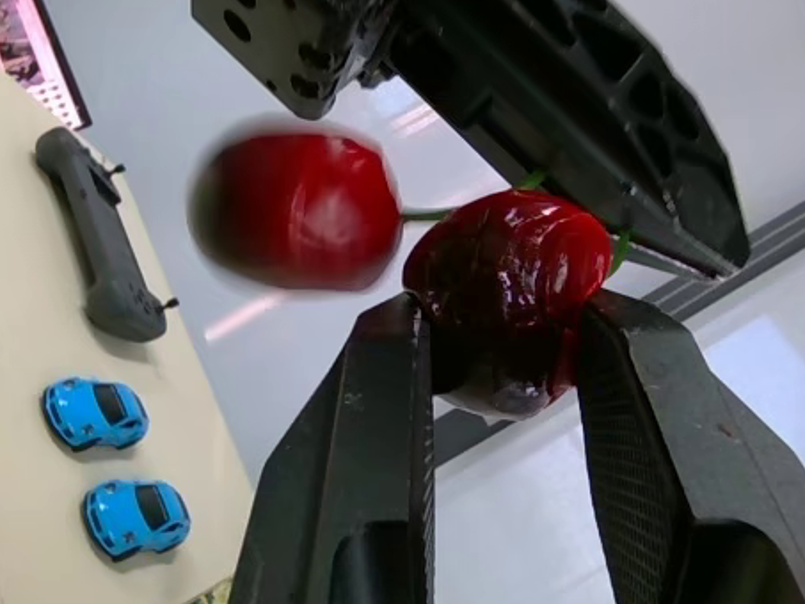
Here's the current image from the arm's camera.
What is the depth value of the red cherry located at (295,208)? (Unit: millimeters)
112 millimeters

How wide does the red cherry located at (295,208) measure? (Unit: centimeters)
4 centimeters

